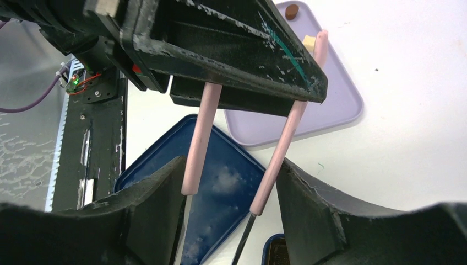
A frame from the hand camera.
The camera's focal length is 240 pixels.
- How far to go forward till I'm level with the tray near (255,128)?
1. 94 millimetres
2. 319 millimetres
3. 174 millimetres
- 3
- lateral offset of the tray near (255,128) from the gripper fingers?
1. 39 millimetres right
2. 39 millimetres left
- 1
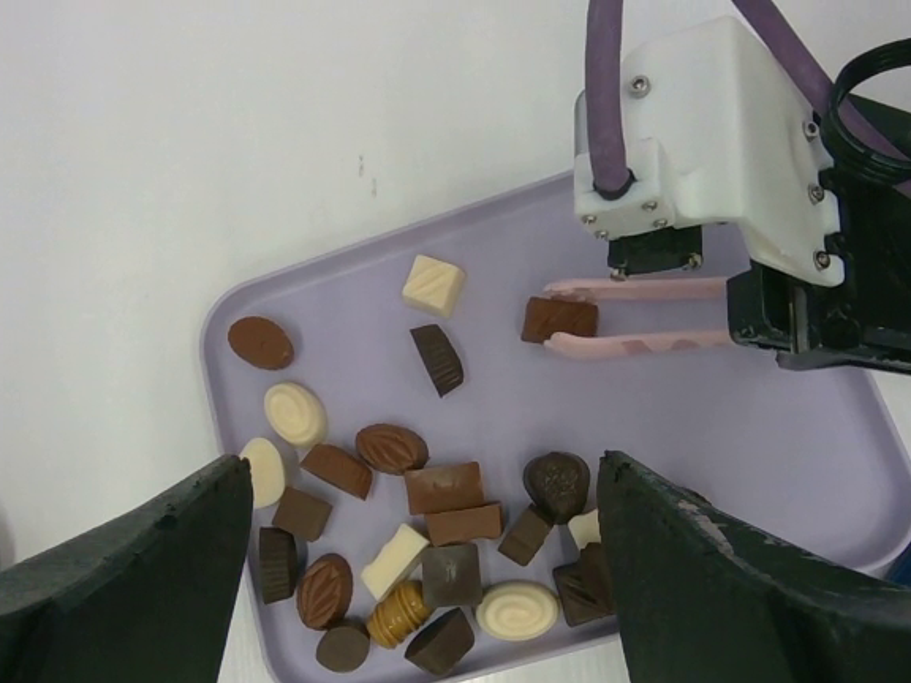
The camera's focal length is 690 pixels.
- How far to go forward till I'm level with the chocolate near (437,351)?
1. 73 millimetres
2. 145 millimetres
- 2
- lateral offset of the chocolate near (437,351) from the gripper fingers?
- 6 millimetres right
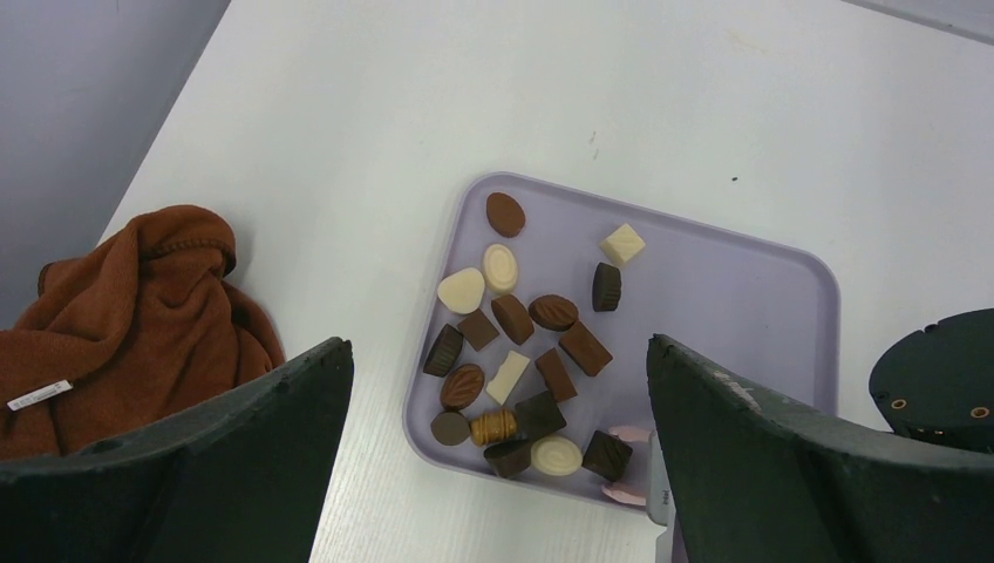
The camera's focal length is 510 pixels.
- How far to go forward till I'm level with the chocolate near (581,346)?
1. 110 millimetres
2. 195 millimetres
- 1
- lateral offset of the chocolate near (581,346) from the gripper fingers?
1. 56 millimetres left
2. 56 millimetres right
- 2
